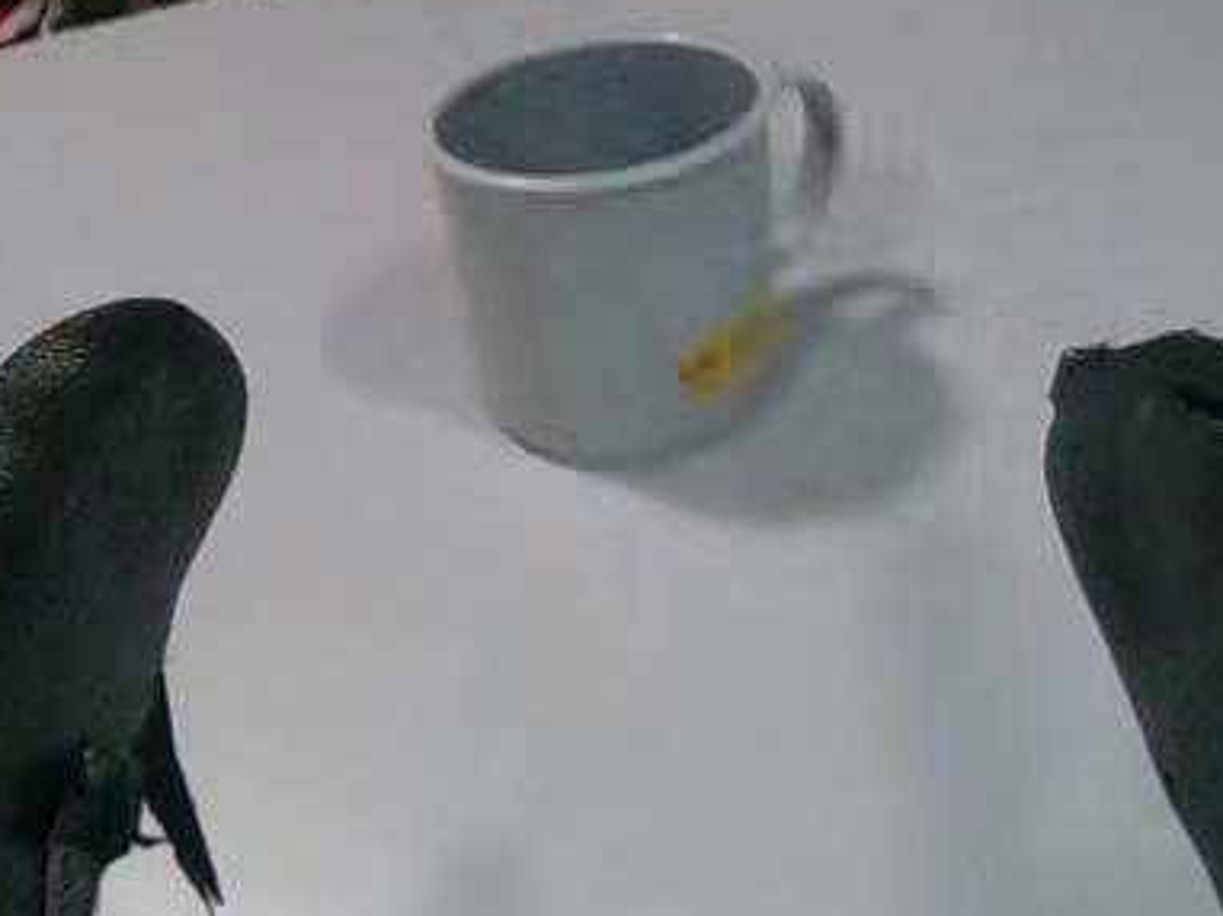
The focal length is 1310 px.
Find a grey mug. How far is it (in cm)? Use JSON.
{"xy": [603, 238], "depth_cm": 26.0}
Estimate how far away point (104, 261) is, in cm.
41.4
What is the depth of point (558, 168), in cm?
31.6
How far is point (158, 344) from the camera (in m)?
0.090
